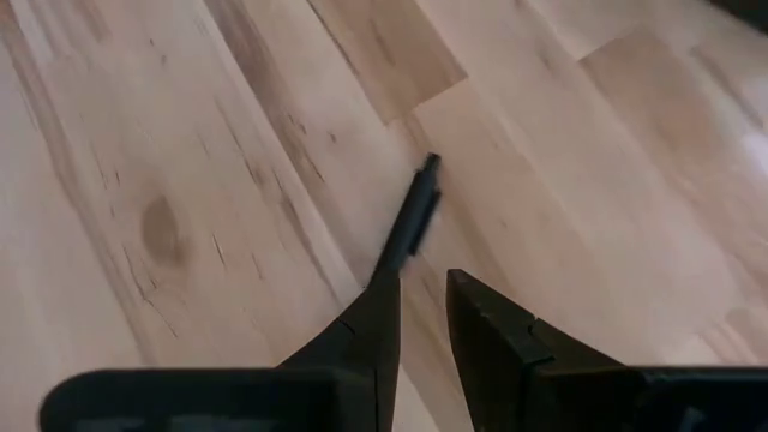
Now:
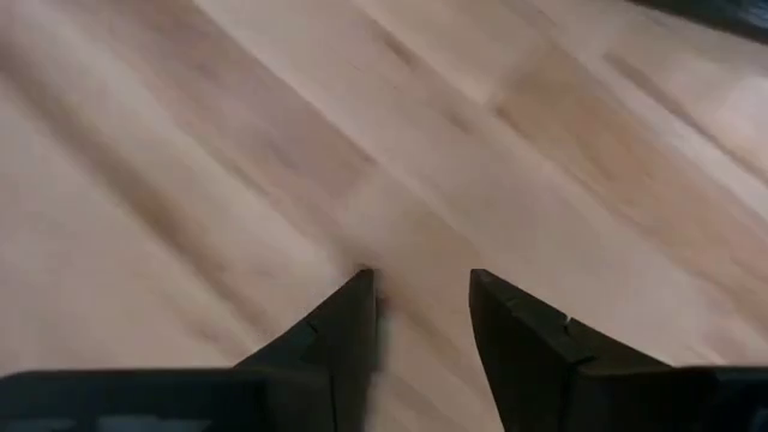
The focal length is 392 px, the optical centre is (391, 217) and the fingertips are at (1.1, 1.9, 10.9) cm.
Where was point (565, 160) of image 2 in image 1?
[636, 125]
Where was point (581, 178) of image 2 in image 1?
[644, 141]
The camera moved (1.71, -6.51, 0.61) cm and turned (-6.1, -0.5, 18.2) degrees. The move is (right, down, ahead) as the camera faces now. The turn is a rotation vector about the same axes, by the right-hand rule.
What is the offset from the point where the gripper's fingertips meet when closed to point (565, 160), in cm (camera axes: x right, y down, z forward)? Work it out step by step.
Match in image 1: (636, 125)
Lens distortion: small
Corrected for the turn = (636, 125) rotated by (6.1, 0.5, -18.2) degrees = (601, 3)
Shift in y = 3 - 160 = -157 px
Pixels from centre = 3 - 217 = -214 px
Depth = (focal length * move down - pixels from centre * move ahead) / shift = (392 * (-6.51) - (-214) * 0.61) / (-157) = (-2551.92 - (-130.54)) / (-157) = -2421.38 / (-157) = 15.4 cm
Right of the camera = (x - centre x) * depth / focal length = (565 - 391) * 15.4 / 392 = 6.8 cm
Down from the camera = (y - centre y) * depth / focal length = (160 - 217) * 15.4 / 392 = -2.2 cm
From the fingertips = (right, down, depth) - fingertips = (6.8, -2.2, 15.4) - (1.1, 1.9, 10.9) = (5.7, -4.1, 4.5) cm
If I closed now, would that point be between the fingertips? no
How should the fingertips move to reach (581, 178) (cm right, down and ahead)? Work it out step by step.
Match in image 1: (644, 141)
Lens distortion: small
Corrected for the turn = (644, 141) rotated by (6.1, 0.5, -18.2) degrees = (614, 17)
Shift in y = 17 - 178 = -161 px
Pixels from centre = 17 - 217 = -200 px
Depth = (focal length * move down - pixels from centre * move ahead) / shift = (392 * (-6.51) - (-200) * 0.61) / (-161) = (-2551.92 - (-122)) / (-161) = -2429.92 / (-161) = 15.1 cm
Right of the camera = (x - centre x) * depth / focal length = (581 - 391) * 15.1 / 392 = 7.3 cm
Down from the camera = (y - centre y) * depth / focal length = (178 - 217) * 15.1 / 392 = -1.5 cm
From the fingertips = (right, down, depth) - fingertips = (7.3, -1.5, 15.1) - (1.1, 1.9, 10.9) = (6.2, -3.4, 4.2) cm
If I closed now, would that point be between the fingertips? no
